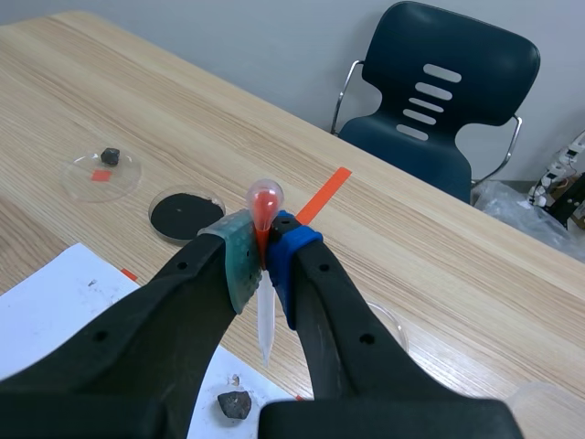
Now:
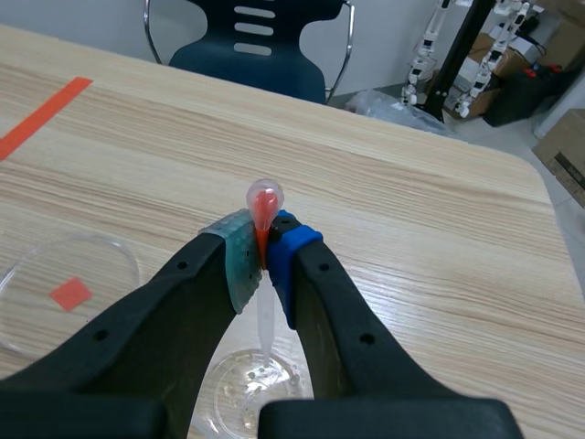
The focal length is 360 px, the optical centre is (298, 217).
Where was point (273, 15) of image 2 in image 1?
[442, 110]
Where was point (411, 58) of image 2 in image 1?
[549, 163]
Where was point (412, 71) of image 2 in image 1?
[547, 175]
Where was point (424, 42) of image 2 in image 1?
[568, 151]
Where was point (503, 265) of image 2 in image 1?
out of view
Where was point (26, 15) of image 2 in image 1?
[244, 72]
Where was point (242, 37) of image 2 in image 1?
[406, 120]
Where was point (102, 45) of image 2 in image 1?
[287, 101]
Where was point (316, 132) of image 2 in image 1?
[513, 253]
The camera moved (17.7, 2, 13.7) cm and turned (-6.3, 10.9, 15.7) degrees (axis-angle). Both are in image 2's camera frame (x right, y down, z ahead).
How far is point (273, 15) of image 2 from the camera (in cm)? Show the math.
Match in image 1: (442, 110)
Lens distortion: small
Without the rotation = (442, 110) rotated by (6.3, -10.9, -15.7) degrees = (334, 46)
Parallax in x = 334 − 273 = 61 px
Pixels from centre = 334 − 298 = 36 px
Depth = (focal length × move right − pixels from centre × move ahead) ÷ parallax = (360 × 17.7 − 36 × 13.7) ÷ 61 = (6372 − 493.2) ÷ 61 = 5878.8 ÷ 61 = 96.4 cm
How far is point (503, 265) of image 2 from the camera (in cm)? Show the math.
Match in image 1: out of view, so can't triangulate
Depth ≈ 32.6 cm
